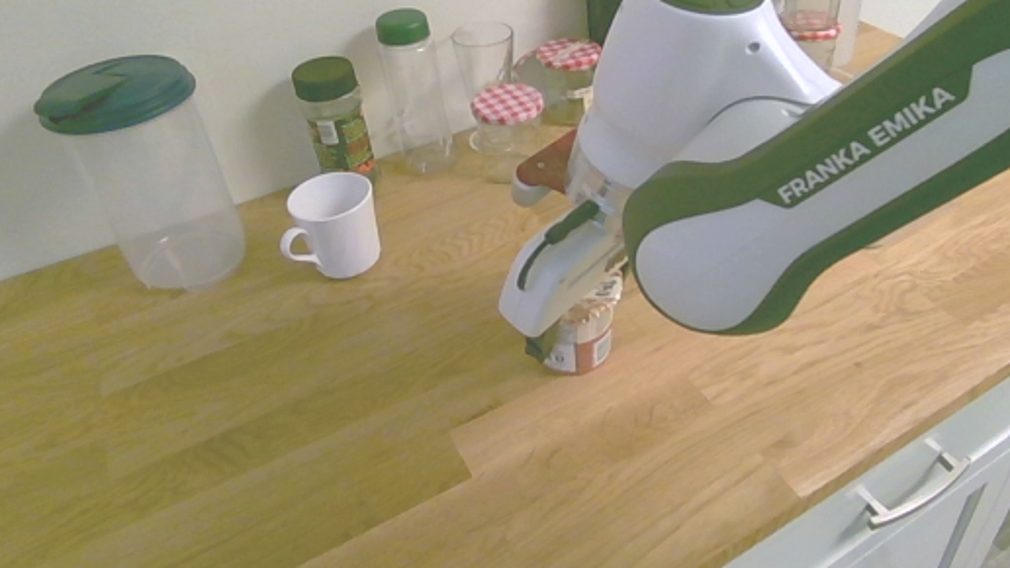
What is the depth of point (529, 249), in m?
0.51
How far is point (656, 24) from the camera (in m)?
0.42
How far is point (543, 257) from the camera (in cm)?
49.6
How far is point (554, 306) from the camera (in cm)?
53.3
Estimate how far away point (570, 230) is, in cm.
50.3
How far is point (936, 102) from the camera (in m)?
0.29
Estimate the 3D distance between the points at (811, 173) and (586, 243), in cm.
21.5
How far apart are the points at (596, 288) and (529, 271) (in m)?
0.21
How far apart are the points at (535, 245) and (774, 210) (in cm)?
20.2
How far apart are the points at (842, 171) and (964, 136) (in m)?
0.05
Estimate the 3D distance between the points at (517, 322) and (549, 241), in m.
0.08
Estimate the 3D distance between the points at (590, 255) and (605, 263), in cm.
4.8
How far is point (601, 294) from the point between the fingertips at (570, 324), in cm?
4.1
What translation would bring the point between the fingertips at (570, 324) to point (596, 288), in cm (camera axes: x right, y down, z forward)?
2.3, -2.9, 1.9
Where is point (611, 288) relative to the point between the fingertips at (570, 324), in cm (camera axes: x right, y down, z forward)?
3.6, -3.1, 0.4
